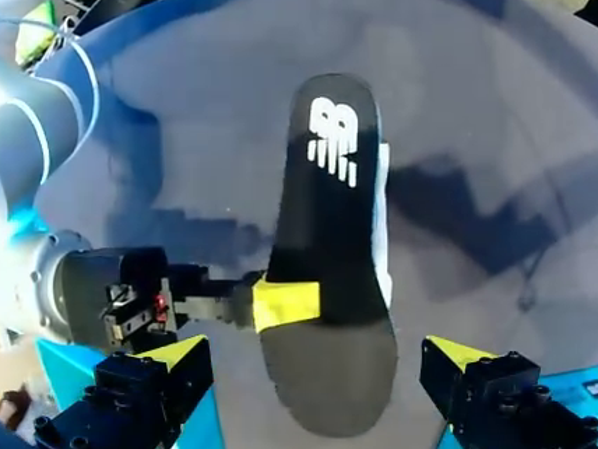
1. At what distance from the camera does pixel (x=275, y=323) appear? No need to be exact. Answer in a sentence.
It's 6 in away.
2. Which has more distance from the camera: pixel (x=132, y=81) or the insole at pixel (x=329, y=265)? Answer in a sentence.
Pixel (x=132, y=81) lies farther out.
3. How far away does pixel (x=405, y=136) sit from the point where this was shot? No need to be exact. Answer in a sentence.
I'd say 13 in.
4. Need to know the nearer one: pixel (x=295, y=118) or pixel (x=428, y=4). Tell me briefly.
Looks like pixel (x=295, y=118).
